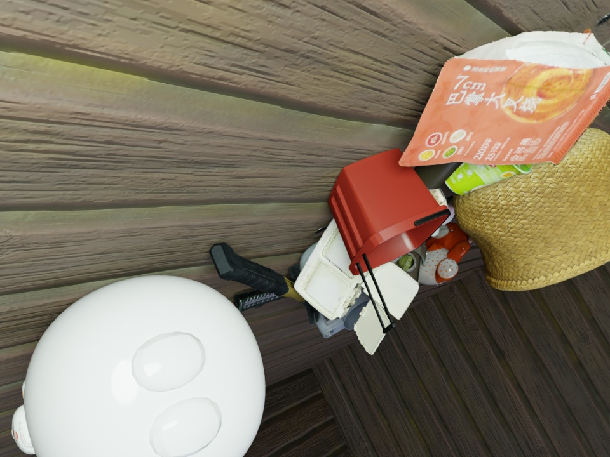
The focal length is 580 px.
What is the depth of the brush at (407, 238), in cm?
98.4
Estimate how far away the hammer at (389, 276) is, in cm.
131.9
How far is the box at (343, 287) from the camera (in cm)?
88.4
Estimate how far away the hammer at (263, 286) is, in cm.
88.5
